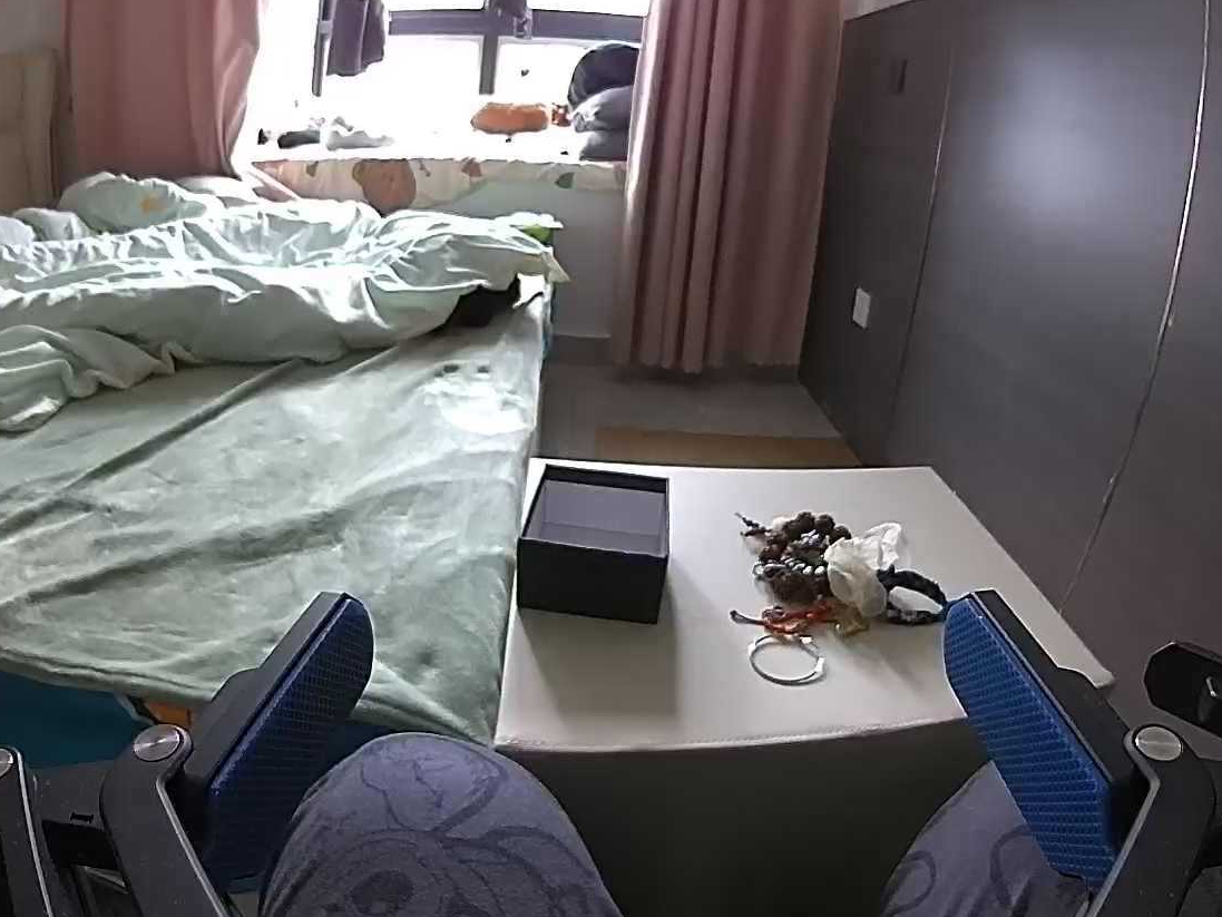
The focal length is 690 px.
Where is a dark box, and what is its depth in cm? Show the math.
Position in the image: (595, 527)
Edge pixels: (522, 533), (667, 552)
Apparent span = √((667 − 522)² + (552 − 533)²) = 146 px
True span ≈ 10.4 cm
Depth = focal length × true span ÷ apparent span = 690 × 10.4 ÷ 146 = 49.2 cm
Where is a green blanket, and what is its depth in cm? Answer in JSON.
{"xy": [243, 281], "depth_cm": 87.0}
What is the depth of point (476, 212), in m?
1.973
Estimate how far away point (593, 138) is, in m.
2.029
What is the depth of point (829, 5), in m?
1.761
